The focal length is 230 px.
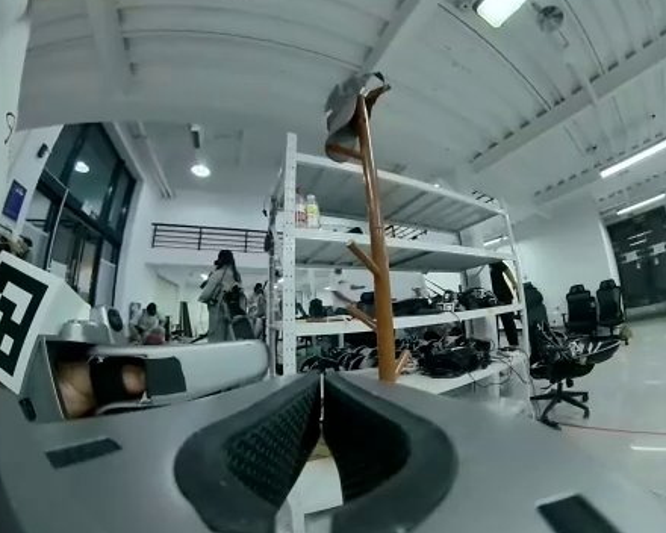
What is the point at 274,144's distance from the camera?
4205mm

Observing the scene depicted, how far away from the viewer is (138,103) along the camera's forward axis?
3.936ft

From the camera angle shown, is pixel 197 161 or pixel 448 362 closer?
pixel 448 362

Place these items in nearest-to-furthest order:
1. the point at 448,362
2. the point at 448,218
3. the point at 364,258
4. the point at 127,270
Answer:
the point at 364,258 < the point at 448,362 < the point at 448,218 < the point at 127,270

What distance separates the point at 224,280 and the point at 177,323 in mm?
4313

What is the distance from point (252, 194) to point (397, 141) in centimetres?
439.1

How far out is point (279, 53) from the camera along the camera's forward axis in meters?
1.267

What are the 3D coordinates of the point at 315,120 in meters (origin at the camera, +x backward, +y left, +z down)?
(-1.785, 0.142, -1.282)

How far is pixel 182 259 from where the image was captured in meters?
5.294

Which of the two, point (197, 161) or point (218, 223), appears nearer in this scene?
point (197, 161)

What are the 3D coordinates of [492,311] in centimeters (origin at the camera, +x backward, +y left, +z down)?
(-144.1, -113.3, 32.2)

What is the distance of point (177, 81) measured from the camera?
4.255 ft

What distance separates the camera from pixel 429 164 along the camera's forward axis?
270.9 centimetres

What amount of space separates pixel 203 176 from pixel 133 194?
1.890 meters

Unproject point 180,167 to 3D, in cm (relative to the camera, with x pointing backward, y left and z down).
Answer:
(-462.4, 370.0, -241.3)

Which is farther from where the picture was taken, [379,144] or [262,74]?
[379,144]

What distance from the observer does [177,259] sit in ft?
17.246

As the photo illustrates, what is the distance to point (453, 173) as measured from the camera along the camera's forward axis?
101.79 inches

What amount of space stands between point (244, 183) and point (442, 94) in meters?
4.943

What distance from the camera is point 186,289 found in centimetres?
550.8

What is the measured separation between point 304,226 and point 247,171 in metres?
4.955

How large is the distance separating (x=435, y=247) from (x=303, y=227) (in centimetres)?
81.0

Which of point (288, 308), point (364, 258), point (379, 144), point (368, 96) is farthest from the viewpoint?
point (379, 144)
